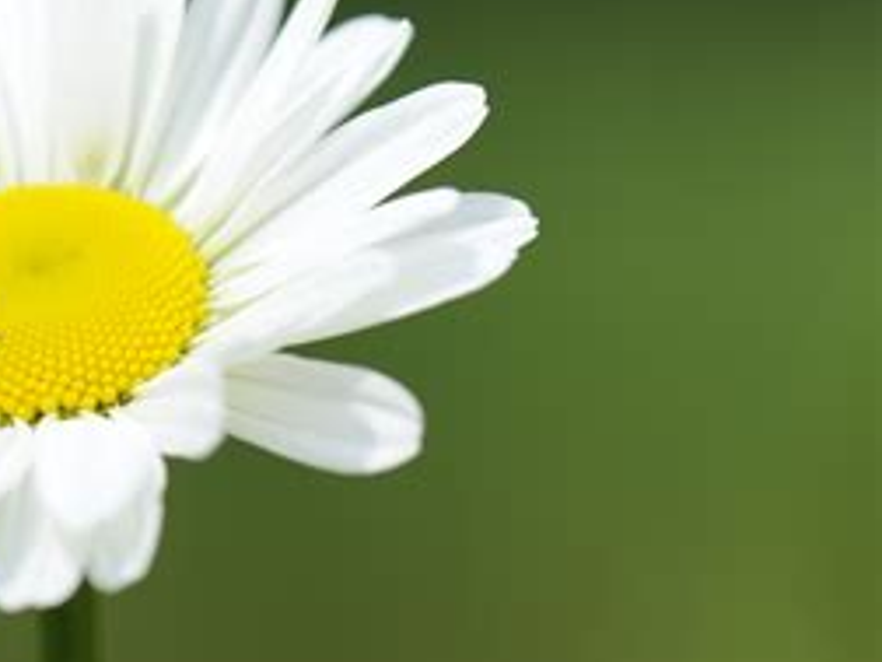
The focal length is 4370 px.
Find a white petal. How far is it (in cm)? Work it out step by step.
Pixel: (372, 267)
Edges: (208, 334), (533, 215)
Size in pixels = sqrt((533 - 208)^2 + (334 - 215)^2) = 346 px
True size: about 1.7 cm
Depth = focal length * true size / size in pixels = 4370 * 1.7 / 346 = 21.5 cm
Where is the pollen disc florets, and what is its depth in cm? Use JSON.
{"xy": [50, 299], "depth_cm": 22.5}
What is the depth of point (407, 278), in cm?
21.6
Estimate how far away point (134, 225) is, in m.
0.230
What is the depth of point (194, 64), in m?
0.239
